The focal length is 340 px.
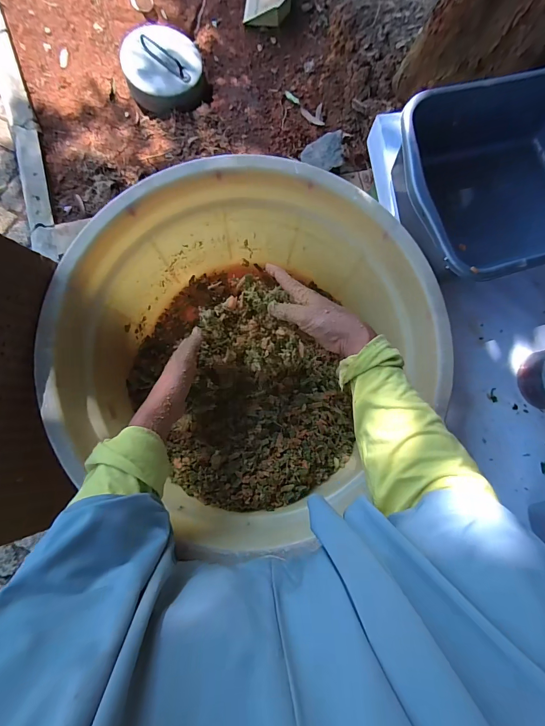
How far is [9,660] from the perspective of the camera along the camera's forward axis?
222 millimetres

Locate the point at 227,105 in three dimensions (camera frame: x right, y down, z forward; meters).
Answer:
(-0.189, -1.104, 1.483)

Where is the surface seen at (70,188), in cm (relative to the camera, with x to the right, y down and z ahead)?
(-77.0, -66.7, 133.0)

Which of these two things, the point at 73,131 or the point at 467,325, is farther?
the point at 73,131

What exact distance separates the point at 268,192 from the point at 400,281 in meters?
0.241

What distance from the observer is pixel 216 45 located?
1510 mm

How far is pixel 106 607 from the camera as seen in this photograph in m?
0.251

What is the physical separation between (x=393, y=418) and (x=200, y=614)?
24.5cm

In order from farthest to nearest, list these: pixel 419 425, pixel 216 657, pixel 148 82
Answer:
pixel 148 82 > pixel 419 425 > pixel 216 657

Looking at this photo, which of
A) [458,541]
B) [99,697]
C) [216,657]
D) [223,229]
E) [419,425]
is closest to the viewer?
[99,697]

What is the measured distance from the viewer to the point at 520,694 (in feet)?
0.550

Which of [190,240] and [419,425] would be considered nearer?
[419,425]

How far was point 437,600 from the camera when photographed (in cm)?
22.5

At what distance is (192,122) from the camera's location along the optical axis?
1.452m

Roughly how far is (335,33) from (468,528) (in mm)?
1901

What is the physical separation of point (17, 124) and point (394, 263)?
1.601 metres

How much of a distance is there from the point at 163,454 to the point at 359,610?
0.820 feet

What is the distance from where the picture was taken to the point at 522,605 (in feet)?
0.681

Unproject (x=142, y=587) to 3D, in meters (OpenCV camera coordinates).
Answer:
(-0.101, 0.175, 0.265)

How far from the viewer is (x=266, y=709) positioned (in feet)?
0.628

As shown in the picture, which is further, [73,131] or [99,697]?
[73,131]

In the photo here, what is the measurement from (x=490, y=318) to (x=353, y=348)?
297 mm

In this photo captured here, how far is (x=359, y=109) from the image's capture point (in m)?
1.375
